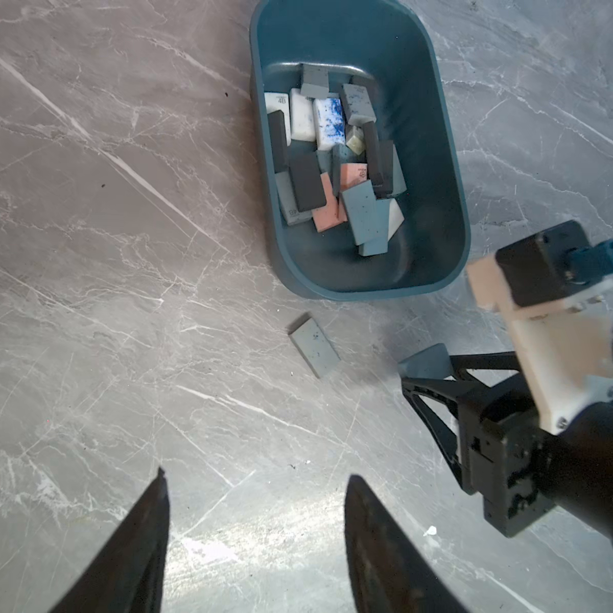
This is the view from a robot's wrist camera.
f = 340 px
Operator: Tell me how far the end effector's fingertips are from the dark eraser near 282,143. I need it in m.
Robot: 0.268 m
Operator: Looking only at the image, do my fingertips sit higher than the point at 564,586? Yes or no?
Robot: yes
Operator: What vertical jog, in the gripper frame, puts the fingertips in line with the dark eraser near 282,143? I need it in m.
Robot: 0.068 m up
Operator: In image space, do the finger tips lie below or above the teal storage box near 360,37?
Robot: below
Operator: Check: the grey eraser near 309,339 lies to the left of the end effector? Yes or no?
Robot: no
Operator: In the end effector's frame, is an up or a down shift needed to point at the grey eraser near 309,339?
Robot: down
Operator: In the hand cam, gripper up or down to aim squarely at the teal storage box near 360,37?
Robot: up
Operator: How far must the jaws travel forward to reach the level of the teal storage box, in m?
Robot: 0.329 m
